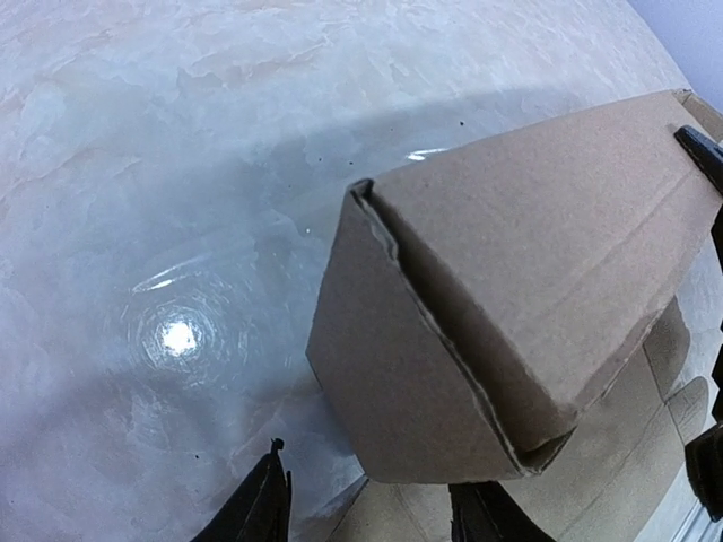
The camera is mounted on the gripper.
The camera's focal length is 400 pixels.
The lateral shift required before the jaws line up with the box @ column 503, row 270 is 1.9 cm right.
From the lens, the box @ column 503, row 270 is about 5.6 cm away.
